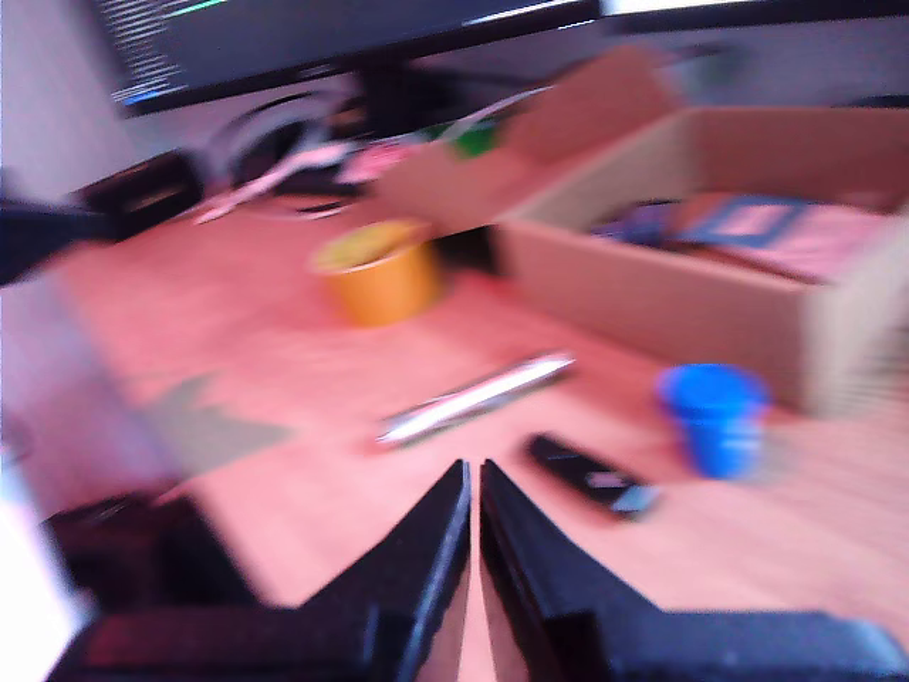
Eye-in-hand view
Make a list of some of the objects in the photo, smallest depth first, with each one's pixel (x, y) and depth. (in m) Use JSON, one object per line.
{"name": "blue plastic cup", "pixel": [717, 409], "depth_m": 0.257}
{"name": "black usb stick", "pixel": [624, 495], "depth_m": 0.275}
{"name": "silver pen", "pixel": [483, 395], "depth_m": 0.358}
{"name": "yellow tape roll", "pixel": [378, 273], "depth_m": 0.456}
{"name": "open cardboard box", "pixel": [608, 137], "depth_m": 0.562}
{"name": "computer monitor", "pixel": [168, 54], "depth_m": 0.832}

